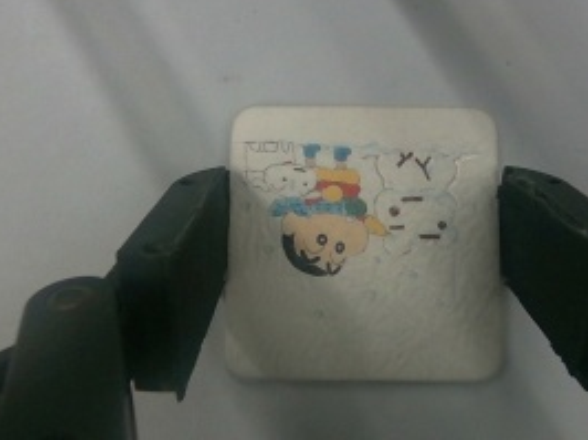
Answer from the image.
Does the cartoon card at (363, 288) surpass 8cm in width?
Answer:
no
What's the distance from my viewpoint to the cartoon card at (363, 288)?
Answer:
8.7cm
